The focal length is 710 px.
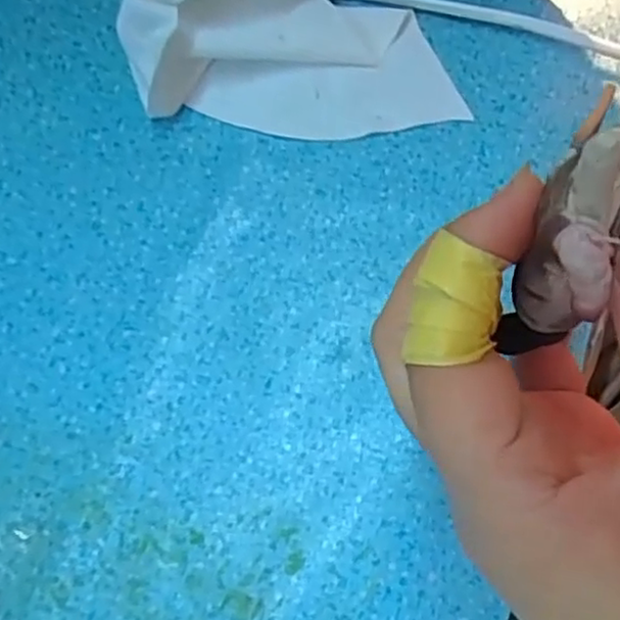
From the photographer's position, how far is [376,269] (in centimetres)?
24.3

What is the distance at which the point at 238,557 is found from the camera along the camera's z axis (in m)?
0.22

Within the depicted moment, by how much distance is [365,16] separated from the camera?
10.49 inches

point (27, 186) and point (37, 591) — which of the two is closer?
point (37, 591)

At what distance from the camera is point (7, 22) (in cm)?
28.9

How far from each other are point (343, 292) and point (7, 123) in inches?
5.56

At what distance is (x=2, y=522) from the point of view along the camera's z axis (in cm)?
23.2

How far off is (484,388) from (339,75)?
17.2 cm

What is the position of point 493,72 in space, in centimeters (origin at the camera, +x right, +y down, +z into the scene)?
(7.0, -9.1, 26.1)

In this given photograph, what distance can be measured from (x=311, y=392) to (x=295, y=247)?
5.1 cm

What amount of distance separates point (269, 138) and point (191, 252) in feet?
0.17

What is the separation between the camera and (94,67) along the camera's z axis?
0.915 feet

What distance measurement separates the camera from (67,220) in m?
0.26

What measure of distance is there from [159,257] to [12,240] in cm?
5.2

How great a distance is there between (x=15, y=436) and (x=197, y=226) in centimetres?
8.9

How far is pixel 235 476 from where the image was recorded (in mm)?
228

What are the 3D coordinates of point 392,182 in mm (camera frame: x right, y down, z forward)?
(30, -46, 252)

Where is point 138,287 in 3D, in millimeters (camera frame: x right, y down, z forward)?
(-57, -8, 250)

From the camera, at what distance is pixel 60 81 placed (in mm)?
279

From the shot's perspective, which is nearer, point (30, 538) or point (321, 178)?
point (30, 538)

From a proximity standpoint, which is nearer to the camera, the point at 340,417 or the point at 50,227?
the point at 340,417
